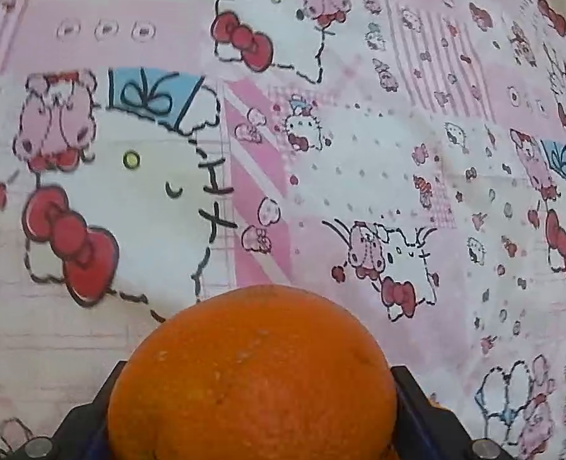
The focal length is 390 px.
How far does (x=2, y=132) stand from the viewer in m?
0.15

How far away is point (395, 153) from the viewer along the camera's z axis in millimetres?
230

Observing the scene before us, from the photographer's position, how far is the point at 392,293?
0.666ft

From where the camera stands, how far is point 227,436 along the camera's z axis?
0.222 ft

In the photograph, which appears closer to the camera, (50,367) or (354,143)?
(50,367)

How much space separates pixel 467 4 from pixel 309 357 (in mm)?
364

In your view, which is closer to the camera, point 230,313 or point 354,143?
point 230,313

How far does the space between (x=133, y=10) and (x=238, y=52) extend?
70mm

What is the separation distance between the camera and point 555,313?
0.24 meters

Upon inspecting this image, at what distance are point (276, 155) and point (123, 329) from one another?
11.5cm

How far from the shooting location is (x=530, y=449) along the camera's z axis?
216 mm

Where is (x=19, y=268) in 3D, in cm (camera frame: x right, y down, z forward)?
(-11.6, 1.4, 14.3)

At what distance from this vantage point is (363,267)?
0.661ft

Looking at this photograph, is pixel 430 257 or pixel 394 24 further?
pixel 394 24

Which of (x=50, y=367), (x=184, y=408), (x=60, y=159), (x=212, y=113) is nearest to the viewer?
(x=184, y=408)

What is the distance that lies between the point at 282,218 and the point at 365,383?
0.12 m

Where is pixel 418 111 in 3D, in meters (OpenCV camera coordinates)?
(0.092, -0.082, 0.246)

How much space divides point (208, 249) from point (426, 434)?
0.413ft

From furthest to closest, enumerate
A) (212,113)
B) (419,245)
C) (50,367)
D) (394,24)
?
1. (394,24)
2. (419,245)
3. (212,113)
4. (50,367)

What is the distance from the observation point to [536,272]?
0.794 ft

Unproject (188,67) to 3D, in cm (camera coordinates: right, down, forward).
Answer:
(-5.1, -9.2, 19.9)

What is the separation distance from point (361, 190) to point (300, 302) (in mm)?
133

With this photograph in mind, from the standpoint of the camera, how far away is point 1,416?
12.3cm
